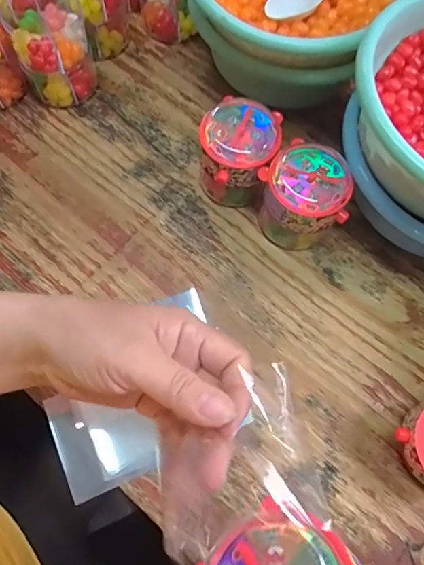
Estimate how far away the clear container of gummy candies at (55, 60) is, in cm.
41.5
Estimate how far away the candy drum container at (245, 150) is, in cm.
37.6
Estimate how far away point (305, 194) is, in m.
0.33
